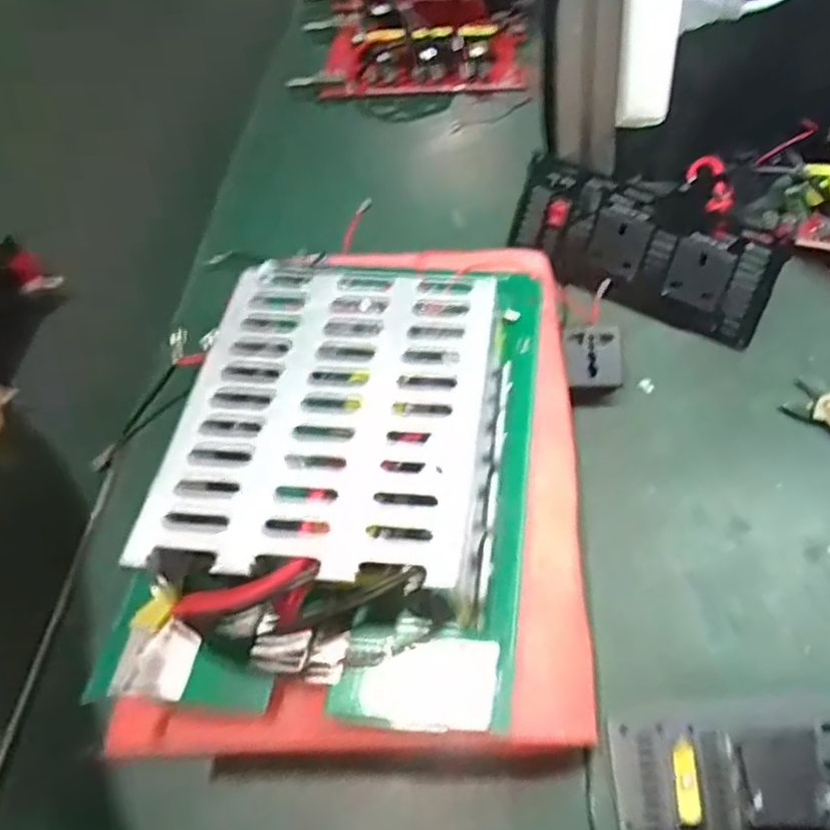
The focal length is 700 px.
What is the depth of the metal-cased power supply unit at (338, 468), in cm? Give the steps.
Edges: (338, 266), (338, 718)
Real size ≈ 22.5 cm
Size in the image = 718 − 266 = 452 px
Depth = focal length × real size ÷ size in the image = 700 × 22.5 ÷ 452 = 34.8 cm
